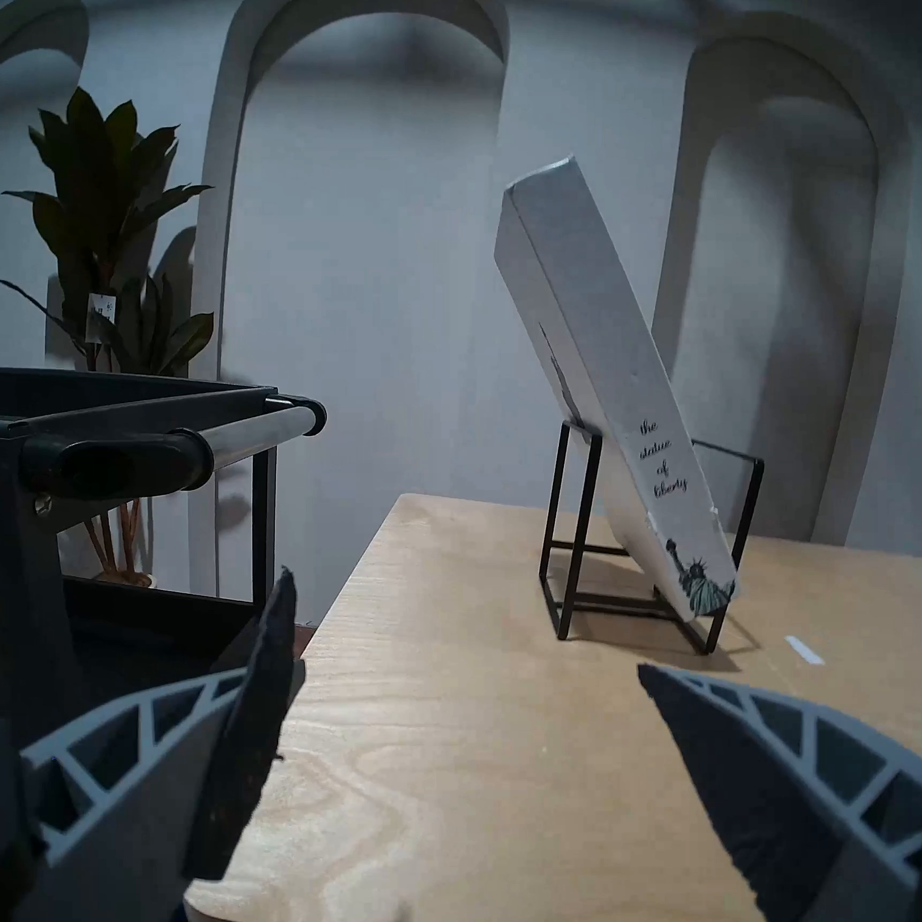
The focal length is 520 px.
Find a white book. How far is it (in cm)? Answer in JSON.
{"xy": [557, 260], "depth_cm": 25.4}
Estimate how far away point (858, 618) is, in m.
0.46
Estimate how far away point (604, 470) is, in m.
0.36
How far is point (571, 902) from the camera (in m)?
0.17
